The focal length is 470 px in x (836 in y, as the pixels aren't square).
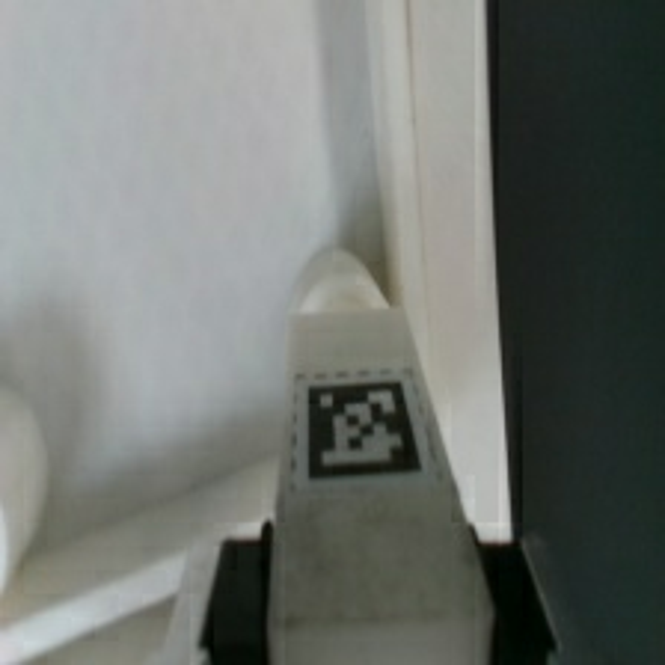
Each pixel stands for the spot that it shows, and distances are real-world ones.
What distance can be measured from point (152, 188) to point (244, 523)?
0.07 metres

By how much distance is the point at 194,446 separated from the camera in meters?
0.16

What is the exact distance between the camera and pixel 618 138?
0.538 feet

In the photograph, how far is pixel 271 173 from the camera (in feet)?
0.50

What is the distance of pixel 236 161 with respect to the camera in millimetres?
151

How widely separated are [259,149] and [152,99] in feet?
0.11

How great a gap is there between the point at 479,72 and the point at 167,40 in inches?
3.68

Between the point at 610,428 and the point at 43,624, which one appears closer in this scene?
the point at 43,624

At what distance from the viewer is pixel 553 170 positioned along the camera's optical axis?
16.3cm

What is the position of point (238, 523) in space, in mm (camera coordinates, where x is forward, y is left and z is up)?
(145, 30, -34)

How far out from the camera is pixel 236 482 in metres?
0.16

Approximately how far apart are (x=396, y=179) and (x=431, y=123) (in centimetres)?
1.3

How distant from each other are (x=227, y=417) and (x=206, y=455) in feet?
0.04

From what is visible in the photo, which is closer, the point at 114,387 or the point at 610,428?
the point at 114,387

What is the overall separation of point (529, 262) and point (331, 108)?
0.08 meters

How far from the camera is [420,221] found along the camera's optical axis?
0.13 metres

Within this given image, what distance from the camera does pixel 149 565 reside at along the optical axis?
0.475ft

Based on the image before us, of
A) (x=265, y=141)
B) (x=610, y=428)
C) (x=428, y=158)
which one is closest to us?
(x=428, y=158)

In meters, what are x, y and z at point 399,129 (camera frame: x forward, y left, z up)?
(0.129, -0.017, 0.031)

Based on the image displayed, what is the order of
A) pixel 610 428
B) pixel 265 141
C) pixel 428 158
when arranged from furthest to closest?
pixel 610 428 > pixel 265 141 > pixel 428 158

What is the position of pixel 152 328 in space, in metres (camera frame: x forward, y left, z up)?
(0.155, 0.061, 0.000)

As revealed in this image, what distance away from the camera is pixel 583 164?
0.538ft
